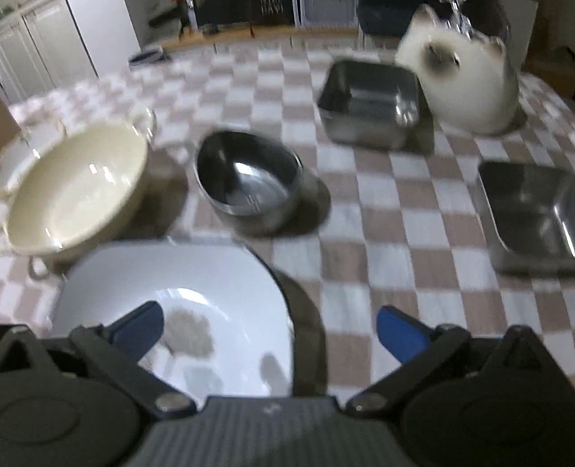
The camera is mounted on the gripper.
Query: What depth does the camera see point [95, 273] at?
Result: 9.0 in
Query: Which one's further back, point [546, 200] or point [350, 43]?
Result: point [350, 43]
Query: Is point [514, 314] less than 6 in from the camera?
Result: no
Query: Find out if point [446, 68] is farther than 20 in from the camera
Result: no
